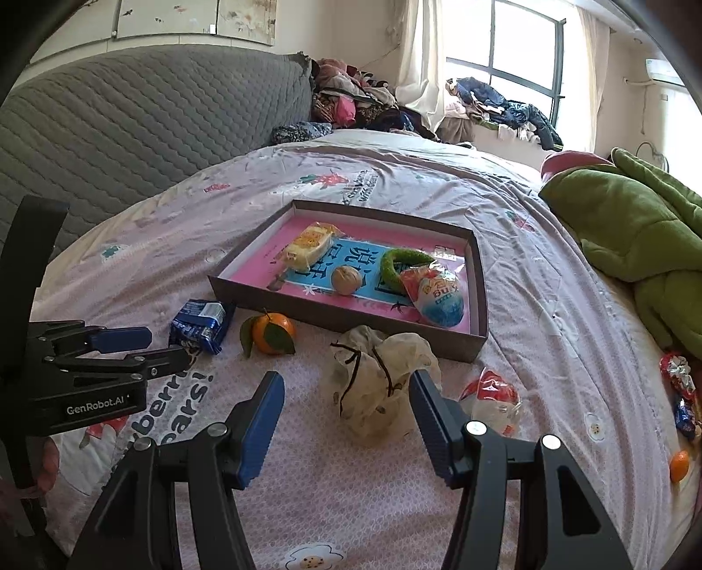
How far do you reckon the red-white wrapped egg near (491, 397) is from pixel (402, 489)?
(1) 8.5 cm (2) 4.0 cm

(1) 8.5 cm

Along the viewing direction, how far away is the red-white wrapped egg near (491, 397)?
(1) 25.5 cm (2) 5.7 cm (3) 15.4 cm (4) 9.4 cm

(3) 15.4 cm

how far apart pixel (256, 443) and the shallow brown box near (333, 316)
(1) 17.6 cm (2) 26.6 cm

(1) 17.6 cm

What's the depth of the shallow brown box near (333, 316) in this frame?
(1) 93.4 cm (2) 24.8 cm (3) 181.4 cm (4) 48.1 cm

(2) 24.8 cm

Please estimate how far the cream drawstring pouch near (377, 376) lies from the blue snack packet near (200, 324).
(1) 3.7 cm (2) 17.4 cm (3) 8.0 cm (4) 1.7 cm

(2) 17.4 cm

